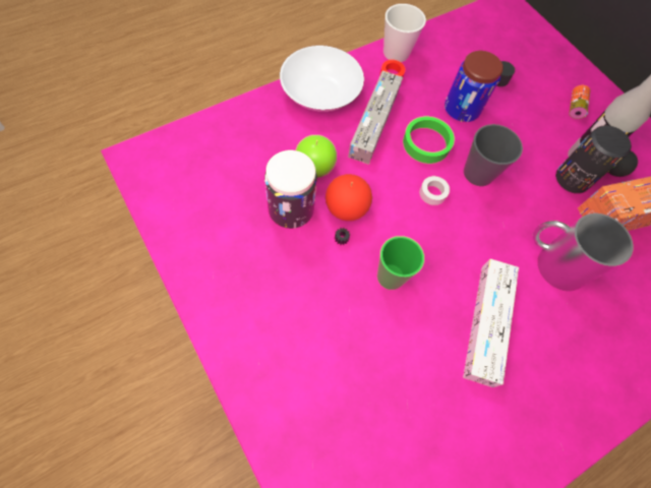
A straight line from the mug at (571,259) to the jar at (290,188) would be 17.4 inches long.
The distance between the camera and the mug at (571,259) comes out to 27.8 inches.
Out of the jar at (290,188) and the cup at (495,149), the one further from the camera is the cup.
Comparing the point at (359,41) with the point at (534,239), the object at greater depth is the point at (359,41).
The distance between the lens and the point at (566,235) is 28.2 inches.
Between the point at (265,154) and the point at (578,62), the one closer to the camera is the point at (265,154).
